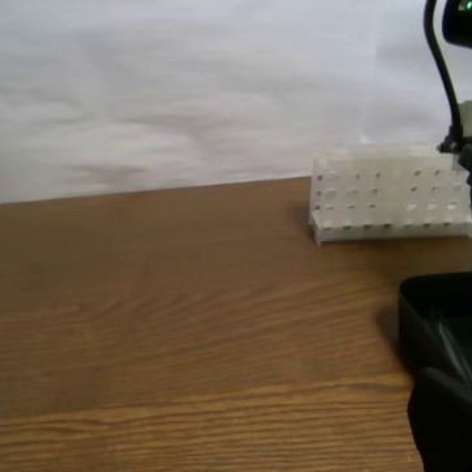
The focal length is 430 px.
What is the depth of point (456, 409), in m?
0.08
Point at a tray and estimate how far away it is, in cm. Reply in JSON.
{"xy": [418, 327], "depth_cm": 30.1}
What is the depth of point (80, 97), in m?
0.57
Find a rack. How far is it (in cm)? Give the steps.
Pixel: (392, 197)
Opposite edges: (386, 146), (391, 238)
Apparent size = √((391 - 386)² + (238 - 146)²) = 92 px
Physical size ≈ 10.4 cm
Depth = focal length · physical size / apparent size = 430 · 10.4 / 92 = 48.6 cm
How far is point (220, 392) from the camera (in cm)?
30.7
